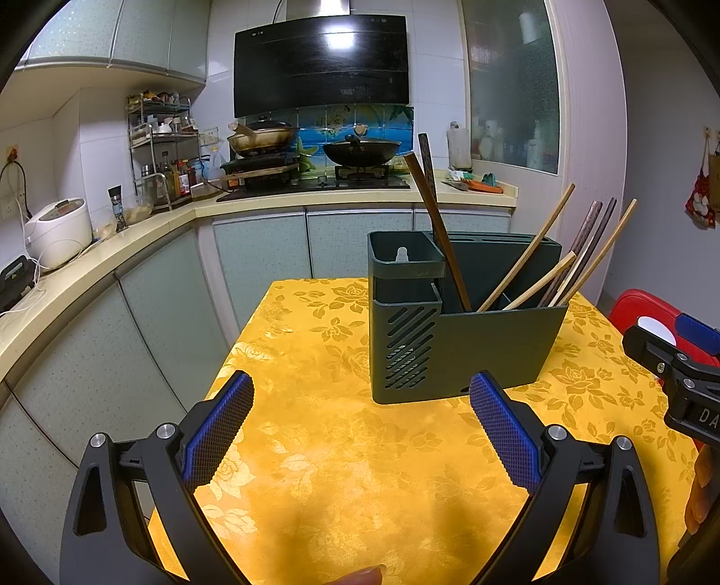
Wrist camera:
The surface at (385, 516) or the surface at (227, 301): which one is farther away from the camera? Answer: surface at (227, 301)
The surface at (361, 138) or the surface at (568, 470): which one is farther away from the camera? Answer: surface at (361, 138)
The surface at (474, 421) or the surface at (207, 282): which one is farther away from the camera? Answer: surface at (207, 282)
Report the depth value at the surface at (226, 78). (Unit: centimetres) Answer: 101.5
